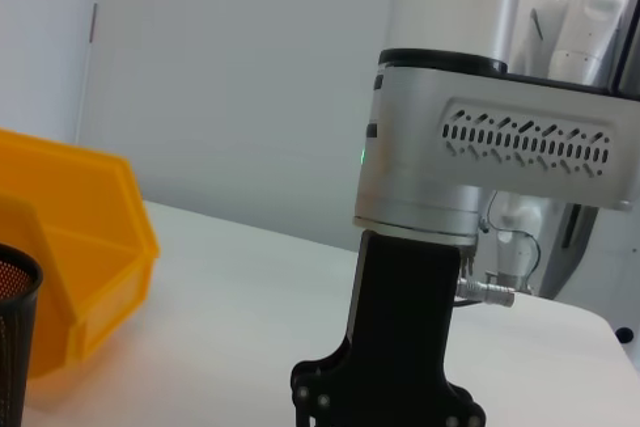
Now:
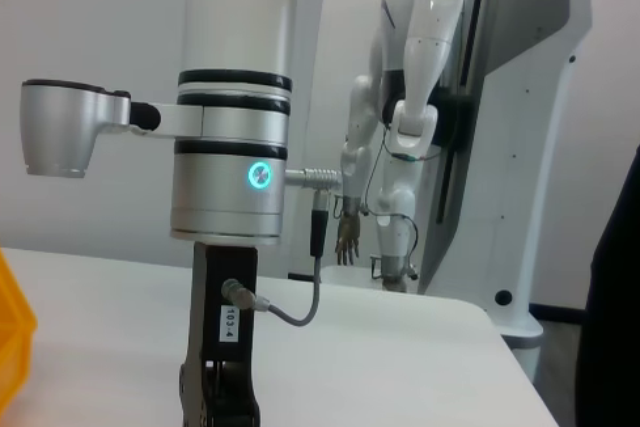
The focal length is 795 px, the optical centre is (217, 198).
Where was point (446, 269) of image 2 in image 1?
[566, 297]
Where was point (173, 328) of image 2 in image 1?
[283, 287]
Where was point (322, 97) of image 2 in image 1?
hidden
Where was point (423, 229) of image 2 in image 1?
[546, 252]
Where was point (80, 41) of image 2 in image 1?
[225, 5]
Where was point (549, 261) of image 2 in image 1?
out of view
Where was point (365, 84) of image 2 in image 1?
hidden
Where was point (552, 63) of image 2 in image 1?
out of view
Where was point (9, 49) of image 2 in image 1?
[157, 7]
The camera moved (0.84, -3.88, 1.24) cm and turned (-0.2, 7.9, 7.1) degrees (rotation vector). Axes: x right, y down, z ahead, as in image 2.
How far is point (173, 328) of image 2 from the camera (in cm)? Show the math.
Same point in image 1: (283, 287)
Lens distortion: small
Corrected for the turn = (283, 287) rotated by (0.2, -7.9, -7.1) degrees = (184, 282)
Disparity in y = 282 - 328 = -46 px
Pixels from centre = 282 - 198 = 84 px
Depth = (focal length * move down - pixels from centre * move ahead) / disparity = (795 * (-3.88) - 84 * 1.24) / (-46) = (-3084.6 - 104.16) / (-46) = -3188.76 / (-46) = 69.3 cm
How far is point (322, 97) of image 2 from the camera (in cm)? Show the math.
Same point in image 1: hidden, so can't triangulate
Depth ~ 278.4 cm
